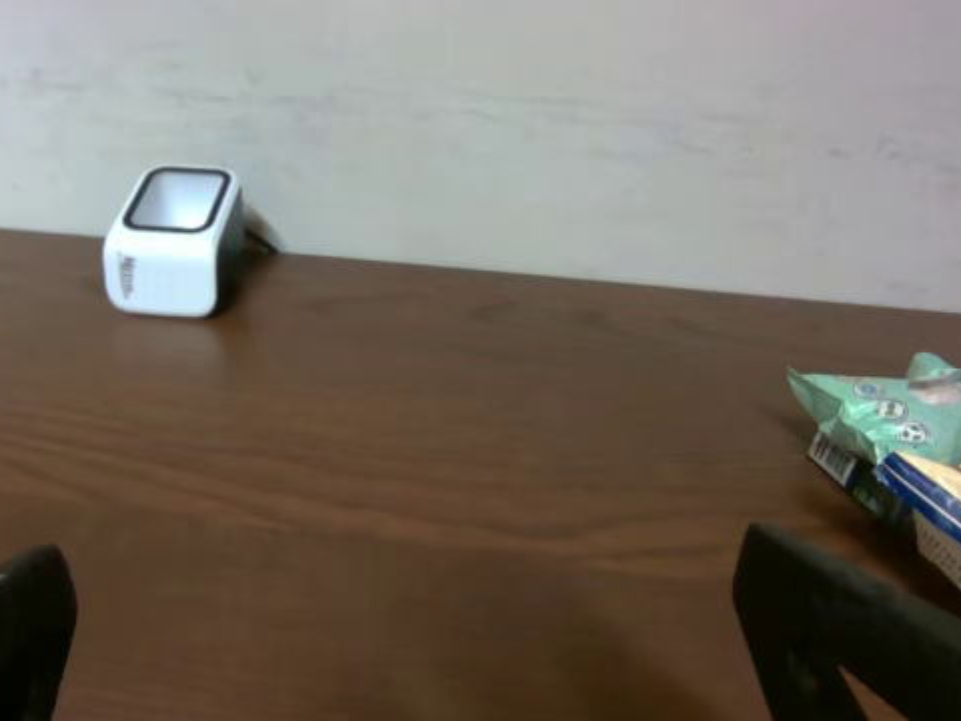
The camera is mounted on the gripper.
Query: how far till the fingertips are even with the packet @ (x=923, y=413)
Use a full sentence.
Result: Counting only the direction the gripper points, the packet @ (x=923, y=413) is ahead of the jaw tips by 23.0 cm.
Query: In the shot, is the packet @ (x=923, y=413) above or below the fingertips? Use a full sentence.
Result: The packet @ (x=923, y=413) appears above the fingertips in the shot.
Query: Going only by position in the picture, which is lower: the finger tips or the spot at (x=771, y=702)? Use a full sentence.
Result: The spot at (x=771, y=702) is lower in the picture.
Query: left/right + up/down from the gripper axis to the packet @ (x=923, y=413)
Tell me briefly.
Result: Move the gripper 28.2 cm right and 9.8 cm down.
